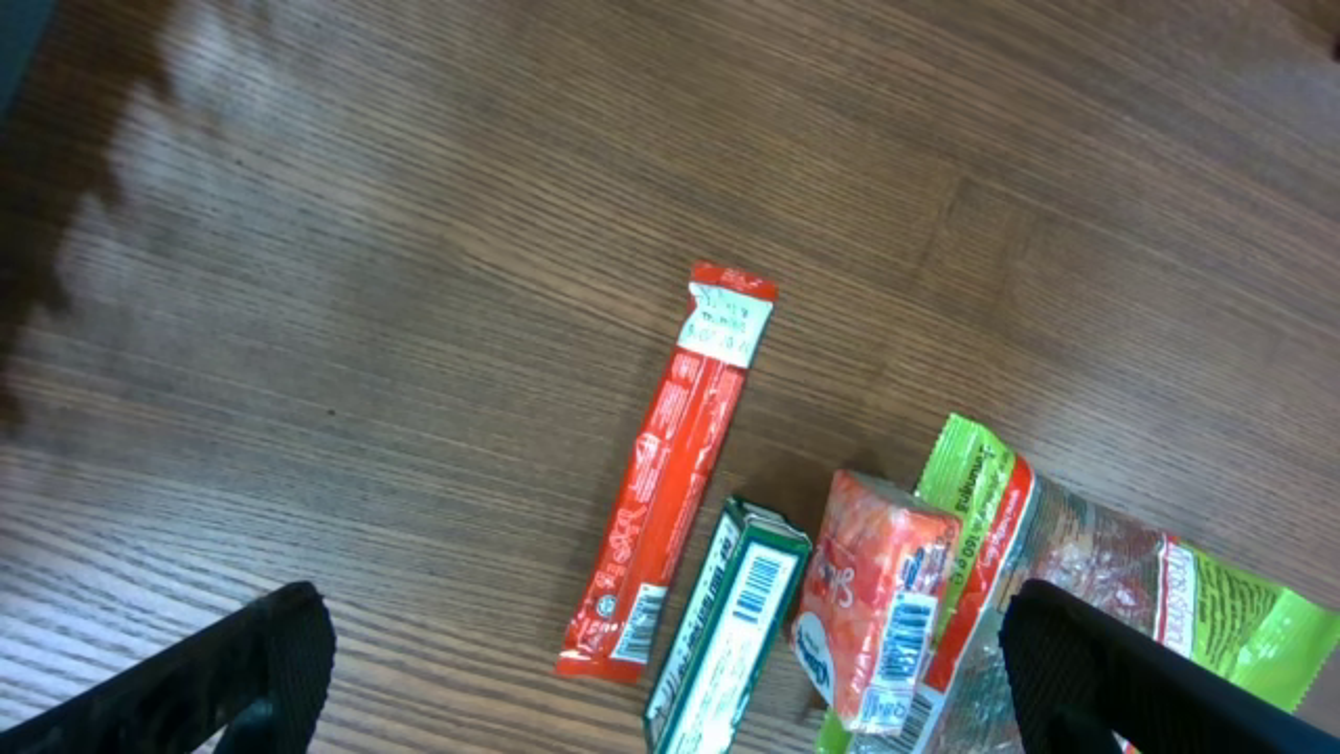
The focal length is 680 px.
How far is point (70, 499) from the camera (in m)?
0.21
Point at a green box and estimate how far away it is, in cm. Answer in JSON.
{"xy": [750, 574], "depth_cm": 22.3}
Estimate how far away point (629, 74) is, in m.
0.23
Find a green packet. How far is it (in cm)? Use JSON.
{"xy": [1230, 618], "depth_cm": 26.4}
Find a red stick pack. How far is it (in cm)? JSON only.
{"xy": [612, 627], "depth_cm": 24.1}
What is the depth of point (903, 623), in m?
0.21
